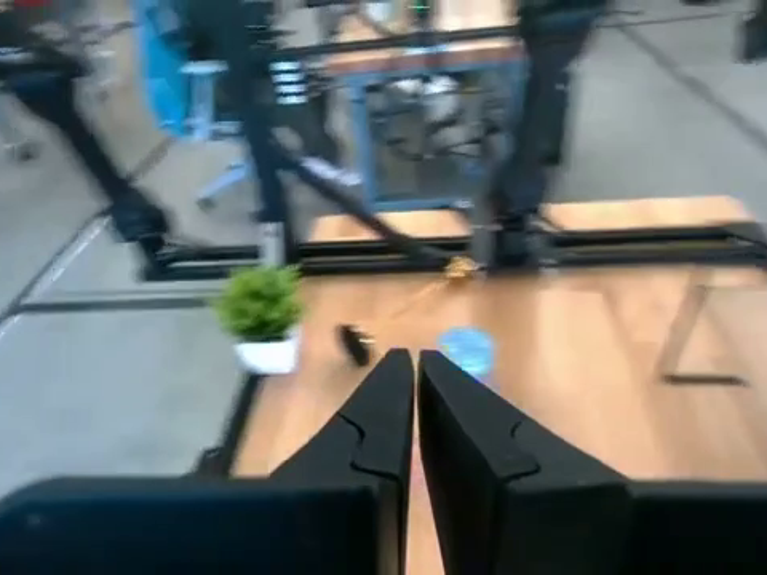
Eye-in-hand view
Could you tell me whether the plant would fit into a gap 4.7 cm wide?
nope
